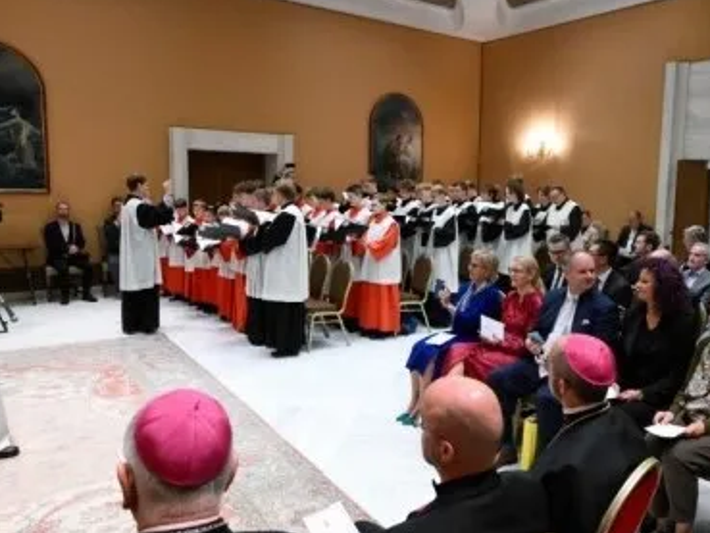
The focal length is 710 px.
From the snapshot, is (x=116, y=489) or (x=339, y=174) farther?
(x=339, y=174)

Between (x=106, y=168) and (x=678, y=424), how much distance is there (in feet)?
32.0

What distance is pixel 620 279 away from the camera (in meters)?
4.85

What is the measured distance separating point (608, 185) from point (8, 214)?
990cm

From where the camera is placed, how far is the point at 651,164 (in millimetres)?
11933

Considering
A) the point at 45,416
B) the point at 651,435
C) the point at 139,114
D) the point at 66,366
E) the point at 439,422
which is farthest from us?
the point at 139,114

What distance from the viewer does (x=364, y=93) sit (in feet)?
45.0

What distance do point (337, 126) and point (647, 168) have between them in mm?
5601

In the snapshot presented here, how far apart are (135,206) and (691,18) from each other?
29.8ft

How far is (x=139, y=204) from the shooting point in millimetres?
7819

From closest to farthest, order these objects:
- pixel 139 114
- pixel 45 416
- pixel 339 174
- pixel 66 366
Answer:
pixel 45 416 < pixel 66 366 < pixel 139 114 < pixel 339 174

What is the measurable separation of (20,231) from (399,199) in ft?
18.2

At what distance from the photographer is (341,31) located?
43.8ft

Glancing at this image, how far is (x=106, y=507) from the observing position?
3.76m

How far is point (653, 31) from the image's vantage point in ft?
38.6

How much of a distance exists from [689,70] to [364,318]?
7264mm

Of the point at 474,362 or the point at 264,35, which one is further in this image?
the point at 264,35

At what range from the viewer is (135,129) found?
1139 centimetres

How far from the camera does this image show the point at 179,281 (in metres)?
10.4

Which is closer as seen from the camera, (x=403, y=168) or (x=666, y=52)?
(x=666, y=52)

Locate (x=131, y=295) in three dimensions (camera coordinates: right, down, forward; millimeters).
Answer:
(-2542, 336, 8126)

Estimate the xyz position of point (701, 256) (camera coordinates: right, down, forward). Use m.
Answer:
(2.87, -0.08, 5.75)

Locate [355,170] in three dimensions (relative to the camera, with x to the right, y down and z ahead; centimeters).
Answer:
(1, -185, 1370)
